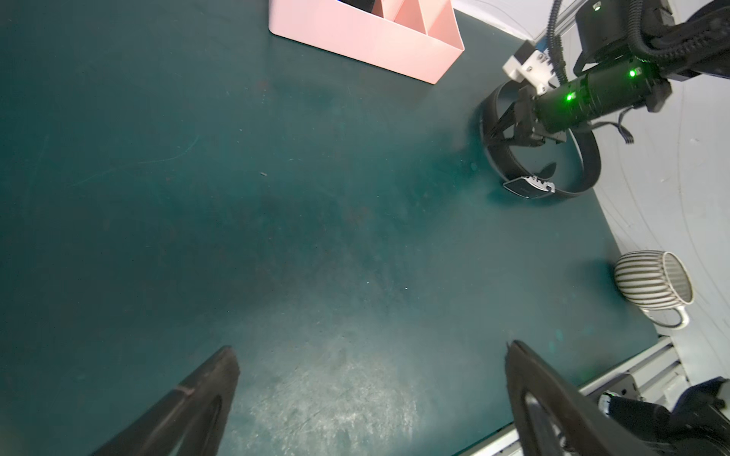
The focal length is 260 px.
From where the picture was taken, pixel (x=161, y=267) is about 21.9 centimeters away.
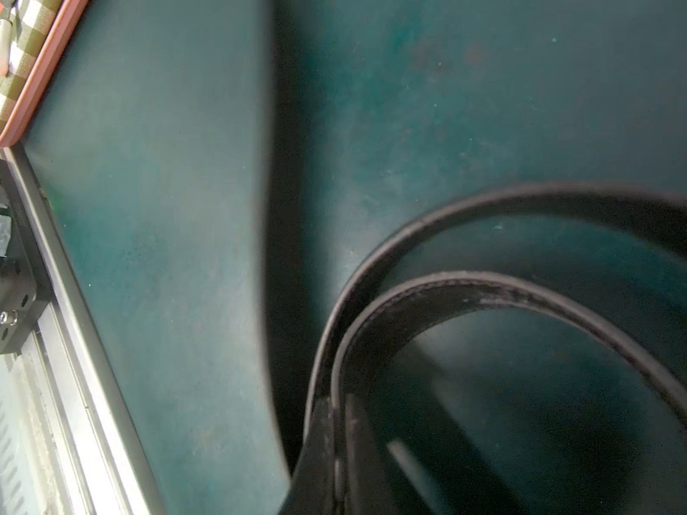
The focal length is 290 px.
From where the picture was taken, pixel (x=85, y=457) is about 18.3 centimeters away.
